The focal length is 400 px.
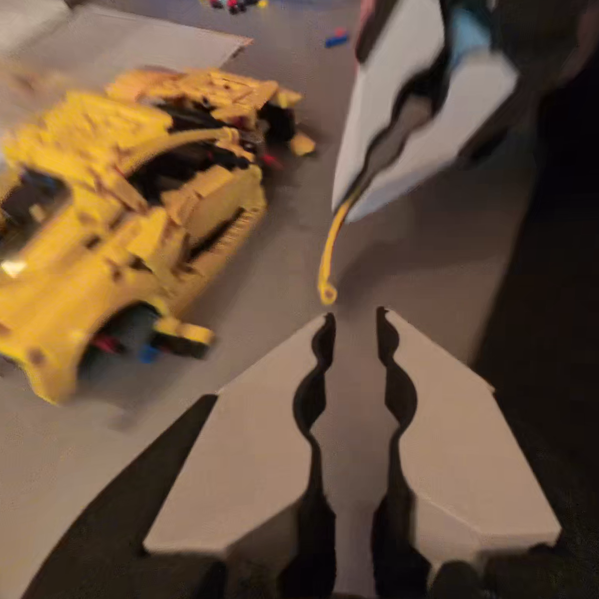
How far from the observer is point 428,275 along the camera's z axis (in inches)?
9.40

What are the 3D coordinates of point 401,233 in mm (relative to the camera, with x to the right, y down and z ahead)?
(70, -41, 262)

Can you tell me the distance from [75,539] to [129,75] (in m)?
0.32

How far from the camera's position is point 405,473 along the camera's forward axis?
69 mm

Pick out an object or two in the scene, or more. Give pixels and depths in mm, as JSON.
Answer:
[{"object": "part-built yellow lego car", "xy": [89, 226], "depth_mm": 212}]

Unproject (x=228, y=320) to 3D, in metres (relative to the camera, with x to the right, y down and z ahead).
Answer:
(-0.036, 0.014, 0.238)

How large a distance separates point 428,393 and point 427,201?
0.706ft

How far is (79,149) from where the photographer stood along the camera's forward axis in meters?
0.23

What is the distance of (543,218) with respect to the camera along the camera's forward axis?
0.23m

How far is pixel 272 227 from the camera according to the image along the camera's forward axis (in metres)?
0.28

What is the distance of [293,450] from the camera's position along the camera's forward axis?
3.06 inches

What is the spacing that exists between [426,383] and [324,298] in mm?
132

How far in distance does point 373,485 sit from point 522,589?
0.426 feet

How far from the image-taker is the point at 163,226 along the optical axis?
22.0 centimetres

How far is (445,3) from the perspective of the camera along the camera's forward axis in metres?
0.20
